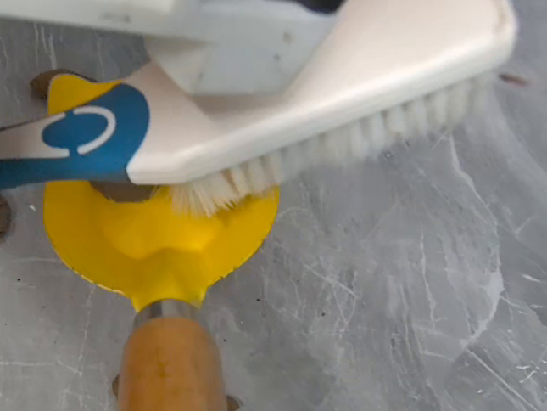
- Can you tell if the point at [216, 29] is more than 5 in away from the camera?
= no
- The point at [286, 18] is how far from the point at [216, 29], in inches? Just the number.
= 0.5
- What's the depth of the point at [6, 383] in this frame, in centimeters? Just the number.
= 22.0
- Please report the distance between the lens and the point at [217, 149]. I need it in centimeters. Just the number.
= 12.9
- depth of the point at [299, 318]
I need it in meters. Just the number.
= 0.286
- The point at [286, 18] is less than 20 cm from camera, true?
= yes
